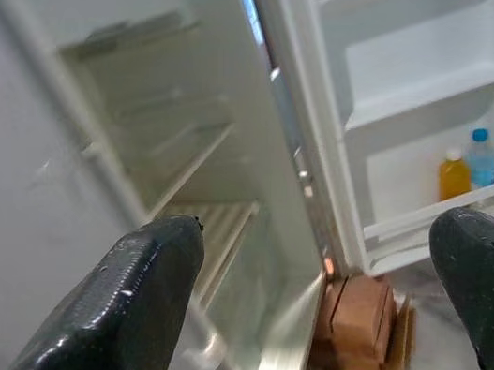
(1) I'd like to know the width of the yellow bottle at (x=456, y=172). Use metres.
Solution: around 0.061 metres
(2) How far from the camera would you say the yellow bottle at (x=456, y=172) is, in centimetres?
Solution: around 75.7 centimetres
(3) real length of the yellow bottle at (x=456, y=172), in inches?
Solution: around 3.8 inches
